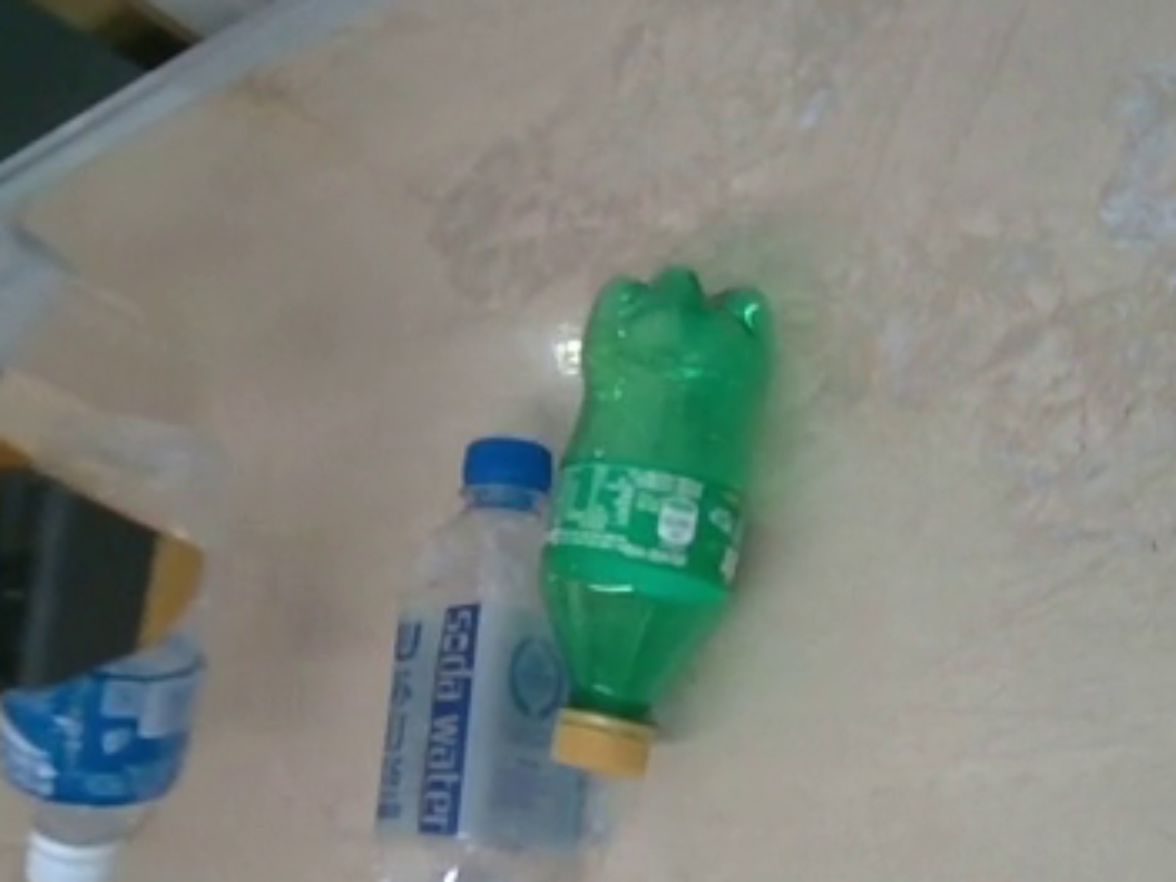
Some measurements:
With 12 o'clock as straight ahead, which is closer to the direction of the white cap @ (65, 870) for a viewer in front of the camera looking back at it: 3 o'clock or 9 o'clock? 3 o'clock
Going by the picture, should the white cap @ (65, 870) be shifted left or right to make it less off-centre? right
